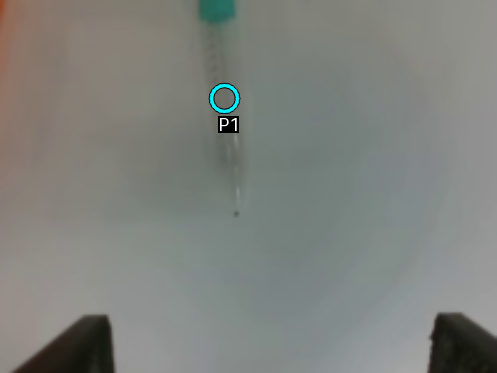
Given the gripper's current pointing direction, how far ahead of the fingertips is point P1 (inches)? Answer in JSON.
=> {"answer_in": 8.8}
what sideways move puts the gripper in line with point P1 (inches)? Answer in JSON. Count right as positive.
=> {"right_in": -0.8}
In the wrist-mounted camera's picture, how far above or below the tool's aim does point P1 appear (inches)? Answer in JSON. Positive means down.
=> {"down_in": -0.7}
